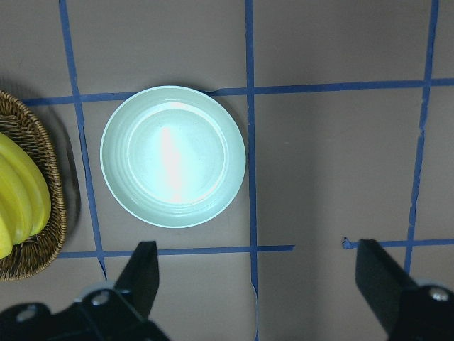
How far left or right should I steer the arm to line up with the plate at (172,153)? Measure in centimetres.
Roughly 10.2 cm to the left for the plate.
The plate — how far ahead of the fingertips along the approach axis? Measure in centimetres.
Around 31.1 cm forward.
